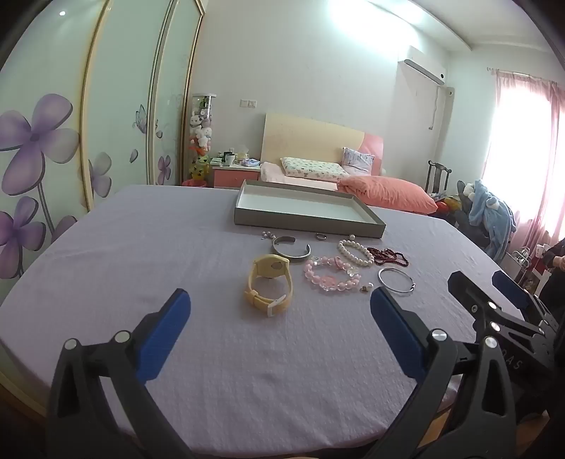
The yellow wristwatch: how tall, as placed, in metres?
0.035 m.
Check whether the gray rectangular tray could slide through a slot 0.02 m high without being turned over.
No.
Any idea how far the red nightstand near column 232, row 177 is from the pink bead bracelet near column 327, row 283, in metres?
1.942 m.
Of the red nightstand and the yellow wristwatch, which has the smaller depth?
The yellow wristwatch.
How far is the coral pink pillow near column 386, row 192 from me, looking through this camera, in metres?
1.362 m.
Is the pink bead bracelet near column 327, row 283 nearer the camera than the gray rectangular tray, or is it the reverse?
The pink bead bracelet.
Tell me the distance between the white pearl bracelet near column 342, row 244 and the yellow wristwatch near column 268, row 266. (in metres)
0.179 m.
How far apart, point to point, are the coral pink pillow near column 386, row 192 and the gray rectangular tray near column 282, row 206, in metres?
1.113 m.
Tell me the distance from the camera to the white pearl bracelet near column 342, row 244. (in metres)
0.402 m.
